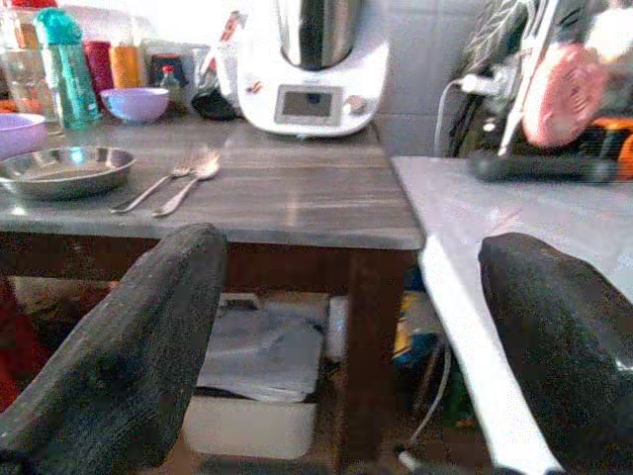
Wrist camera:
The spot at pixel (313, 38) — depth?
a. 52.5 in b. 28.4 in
b
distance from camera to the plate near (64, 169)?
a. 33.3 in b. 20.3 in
b
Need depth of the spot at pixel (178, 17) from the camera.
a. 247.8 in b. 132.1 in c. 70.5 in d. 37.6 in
d
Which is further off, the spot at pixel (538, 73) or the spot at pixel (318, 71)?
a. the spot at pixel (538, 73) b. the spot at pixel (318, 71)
b
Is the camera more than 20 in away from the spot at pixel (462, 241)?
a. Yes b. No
b
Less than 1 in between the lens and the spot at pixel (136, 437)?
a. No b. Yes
a
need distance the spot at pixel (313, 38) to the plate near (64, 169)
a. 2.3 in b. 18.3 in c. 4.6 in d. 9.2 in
b
